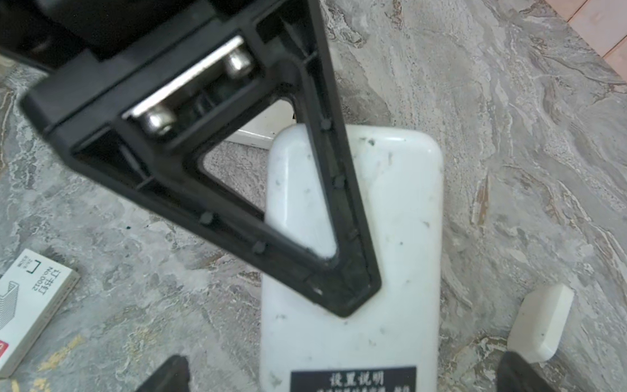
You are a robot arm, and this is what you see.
### Report the depth difference of the surface at [588, 89] with respect to the surface at [458, 148].
2.5 in

### How far off is the surface at [47, 49] from whoever took this picture?
3.1 in

### Less than 12 in between the lens and the surface at [168, 326]?
Yes

### Taking depth into account, what's the distance between the surface at [269, 300] and the surface at [168, 326]?
6.3 in

### Tell me how far into the scene the surface at [269, 300] sits, measured from the camera.
4.3 in

### The surface at [507, 84] or the surface at [480, 280], which one's closer?
The surface at [480, 280]

